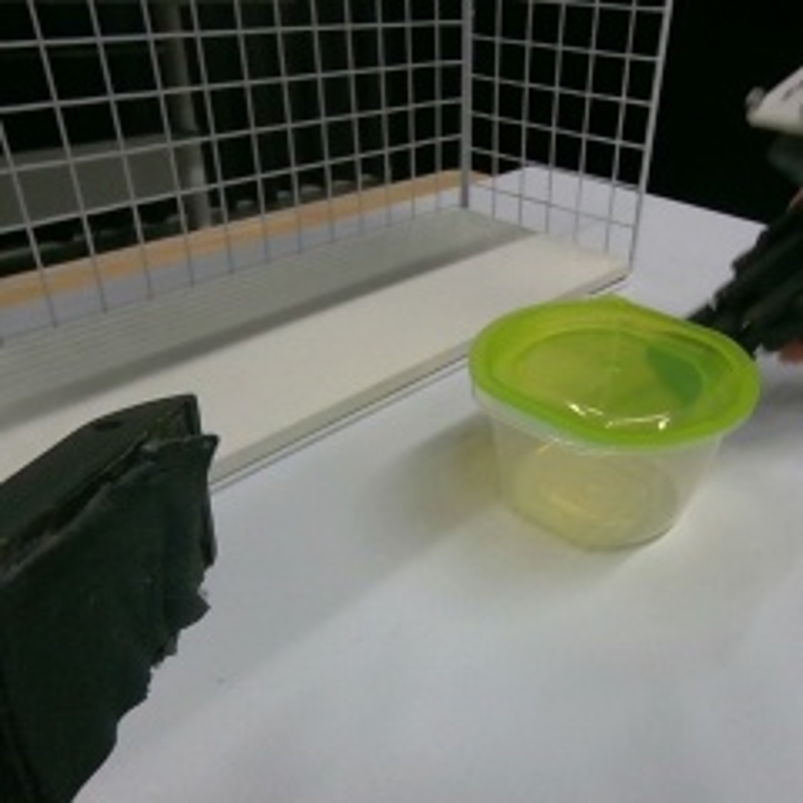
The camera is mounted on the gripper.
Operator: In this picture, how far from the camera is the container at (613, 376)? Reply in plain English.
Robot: Measured from the camera, the container at (613, 376) is 27.8 cm away.
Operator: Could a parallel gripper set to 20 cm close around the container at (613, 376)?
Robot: Yep.
